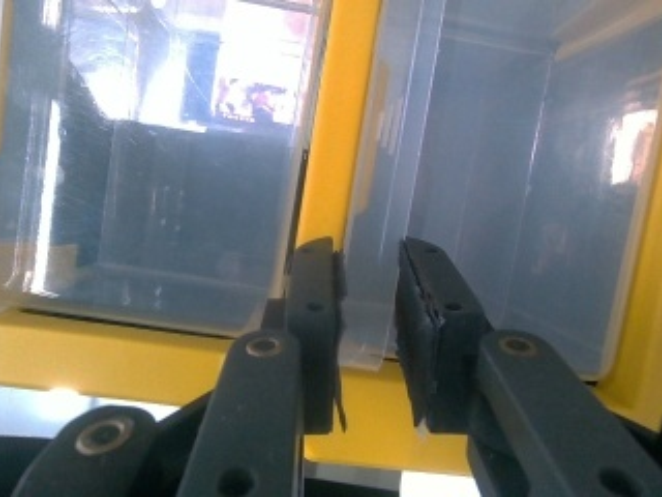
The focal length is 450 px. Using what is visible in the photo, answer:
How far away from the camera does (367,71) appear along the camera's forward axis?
0.319ft

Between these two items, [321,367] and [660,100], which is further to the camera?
[660,100]

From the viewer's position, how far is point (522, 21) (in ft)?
0.370

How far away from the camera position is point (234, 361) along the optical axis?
0.064m

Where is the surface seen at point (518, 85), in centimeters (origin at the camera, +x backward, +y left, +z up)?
(-11.4, -4.7, 4.1)

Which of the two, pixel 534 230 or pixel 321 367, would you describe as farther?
pixel 534 230

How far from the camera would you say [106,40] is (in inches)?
4.38

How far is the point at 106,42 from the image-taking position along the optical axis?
11.1 cm

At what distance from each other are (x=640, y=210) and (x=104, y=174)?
0.137 metres

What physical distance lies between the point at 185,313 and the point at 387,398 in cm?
5.5

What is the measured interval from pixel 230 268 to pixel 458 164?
0.065m

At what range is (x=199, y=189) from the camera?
117 millimetres

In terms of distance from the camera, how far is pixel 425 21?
0.099 meters

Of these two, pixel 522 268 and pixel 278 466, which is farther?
pixel 522 268

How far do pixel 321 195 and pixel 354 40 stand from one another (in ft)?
0.112

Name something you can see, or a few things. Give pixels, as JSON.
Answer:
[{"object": "clear plastic lip", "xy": [367, 342]}]

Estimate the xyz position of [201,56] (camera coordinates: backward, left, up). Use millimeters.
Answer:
(-112, 33, 48)

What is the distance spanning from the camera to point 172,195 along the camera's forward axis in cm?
11.7
